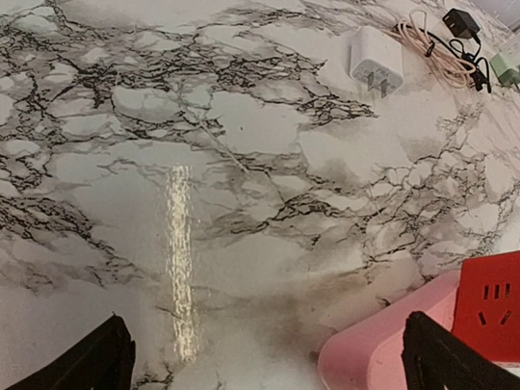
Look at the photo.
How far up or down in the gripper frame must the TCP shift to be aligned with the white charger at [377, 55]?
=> I'd say 71 millimetres up.
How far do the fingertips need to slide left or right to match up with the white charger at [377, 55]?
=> About 83 millimetres right, I think.
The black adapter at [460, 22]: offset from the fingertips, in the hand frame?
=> Head 260 millimetres right, 118 millimetres up and 338 millimetres forward.
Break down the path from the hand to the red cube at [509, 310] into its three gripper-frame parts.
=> Move the gripper 121 millimetres right, 27 millimetres down and 17 millimetres forward.
